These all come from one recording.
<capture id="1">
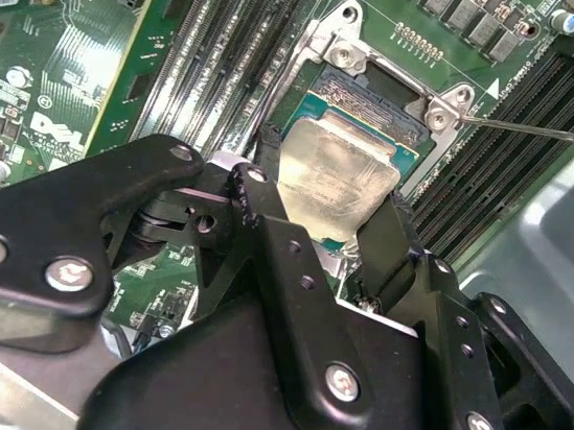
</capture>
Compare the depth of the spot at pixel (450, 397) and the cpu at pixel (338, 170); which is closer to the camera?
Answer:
spot at pixel (450, 397)
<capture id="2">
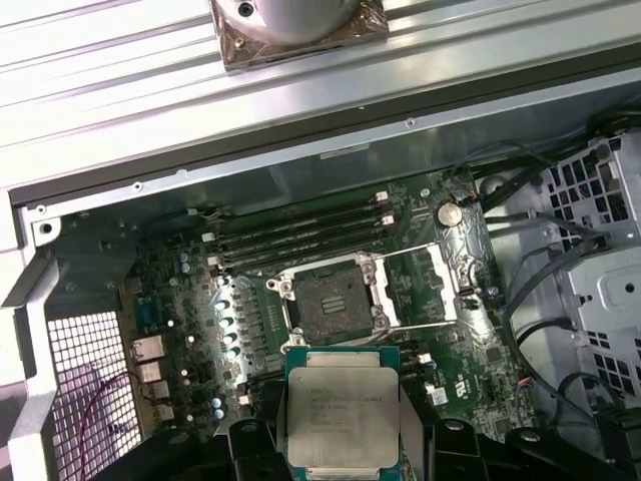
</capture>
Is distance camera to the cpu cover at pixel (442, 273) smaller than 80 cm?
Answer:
Yes
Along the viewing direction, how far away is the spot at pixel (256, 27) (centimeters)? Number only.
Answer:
35.4
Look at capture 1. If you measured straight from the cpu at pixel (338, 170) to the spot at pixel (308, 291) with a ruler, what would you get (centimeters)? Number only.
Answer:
7.3
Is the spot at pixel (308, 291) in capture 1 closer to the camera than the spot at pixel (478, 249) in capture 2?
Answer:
Yes
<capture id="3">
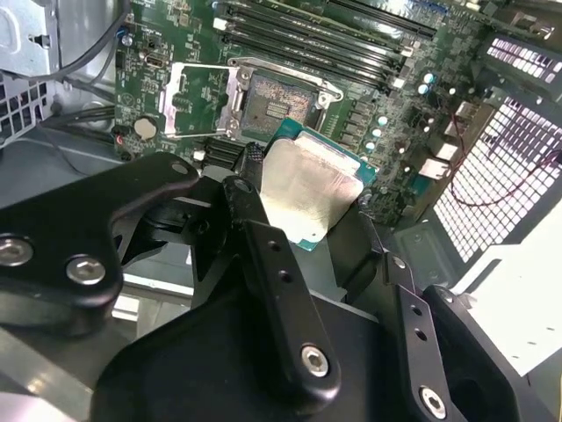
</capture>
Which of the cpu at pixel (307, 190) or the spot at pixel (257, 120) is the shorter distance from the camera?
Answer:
cpu at pixel (307, 190)
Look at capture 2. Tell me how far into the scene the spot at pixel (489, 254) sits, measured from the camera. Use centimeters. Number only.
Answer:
33.7
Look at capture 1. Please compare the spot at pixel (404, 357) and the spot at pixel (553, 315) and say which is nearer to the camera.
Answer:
spot at pixel (404, 357)
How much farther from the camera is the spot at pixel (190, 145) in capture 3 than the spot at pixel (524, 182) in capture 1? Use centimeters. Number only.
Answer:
15.5
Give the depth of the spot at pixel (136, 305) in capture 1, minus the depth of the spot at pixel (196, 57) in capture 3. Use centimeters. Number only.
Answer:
-7.0
